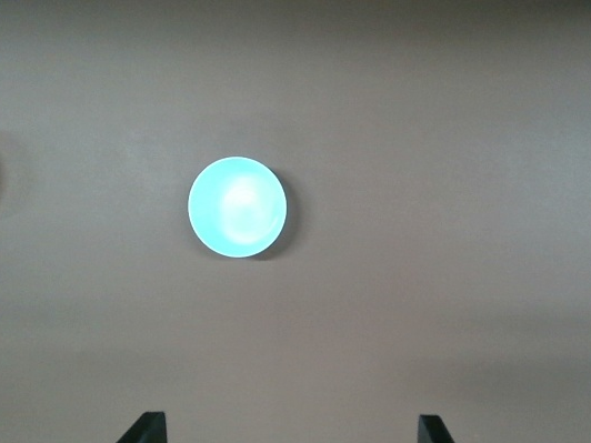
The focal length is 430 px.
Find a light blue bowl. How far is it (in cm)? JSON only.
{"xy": [237, 197], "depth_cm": 55.2}
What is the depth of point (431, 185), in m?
0.545
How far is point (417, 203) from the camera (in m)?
0.549
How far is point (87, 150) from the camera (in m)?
0.563
